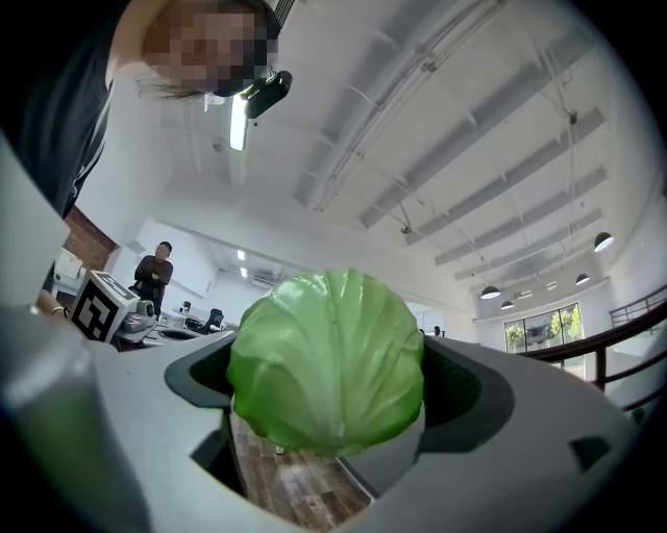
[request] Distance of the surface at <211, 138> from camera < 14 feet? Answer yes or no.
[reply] Yes.
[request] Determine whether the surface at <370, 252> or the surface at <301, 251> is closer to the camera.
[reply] From the camera's viewpoint, the closer of the surface at <370, 252> and the surface at <301, 251> is the surface at <301, 251>.
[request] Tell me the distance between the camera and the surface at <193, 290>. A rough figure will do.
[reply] Looking through the camera, the surface at <193, 290> is about 16 feet away.
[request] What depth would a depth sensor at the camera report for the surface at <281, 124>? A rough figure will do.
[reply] Along the camera's viewing axis, the surface at <281, 124> is 6 feet out.
